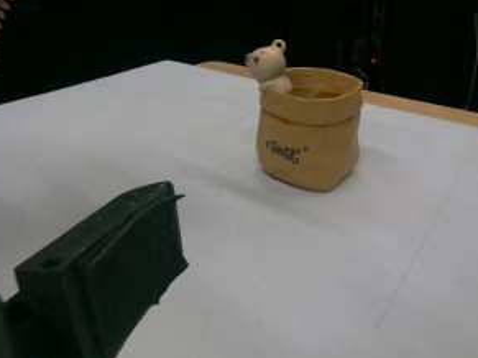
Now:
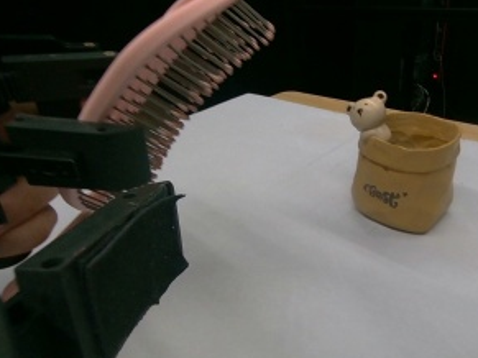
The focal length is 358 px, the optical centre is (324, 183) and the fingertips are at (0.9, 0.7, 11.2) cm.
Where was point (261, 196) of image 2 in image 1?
[163, 158]
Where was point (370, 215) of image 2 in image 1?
[276, 175]
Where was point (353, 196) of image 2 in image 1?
[259, 156]
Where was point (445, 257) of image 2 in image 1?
[347, 212]
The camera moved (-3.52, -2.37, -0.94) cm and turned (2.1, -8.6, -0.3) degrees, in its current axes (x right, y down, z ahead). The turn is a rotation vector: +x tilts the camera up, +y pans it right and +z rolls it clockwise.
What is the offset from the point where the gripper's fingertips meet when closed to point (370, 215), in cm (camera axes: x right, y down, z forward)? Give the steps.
In image 1: (276, 175)
Lens distortion: small
With the camera's turn undone = (276, 175) rotated by (-2.1, 8.6, 0.3) degrees = (330, 188)
Shift in x = 330 − 370 = -40 px
Pixels from centre = 330 − 324 = 6 px
Depth = (focal length × move right − pixels from centre × move ahead) ÷ shift = (358 × (-3.52) − 6 × (-0.94)) ÷ (-40) = (-1260.16 − (-5.64)) ÷ (-40) = -1254.52 ÷ (-40) = 31.4 cm
Right of the camera = (x − centre x) × depth ÷ focal length = (370 − 324) × 31.4 ÷ 358 = 4.0 cm
Down from the camera = (y − centre y) × depth ÷ focal length = (215 − 183) × 31.4 ÷ 358 = 2.8 cm
Offset = (right, down, depth) − fingertips = (4.0, 2.8, 31.4) − (0.9, 0.7, 11.2) = (3.1, 2.1, 20.2) cm
Is that point where the fingertips would close? no
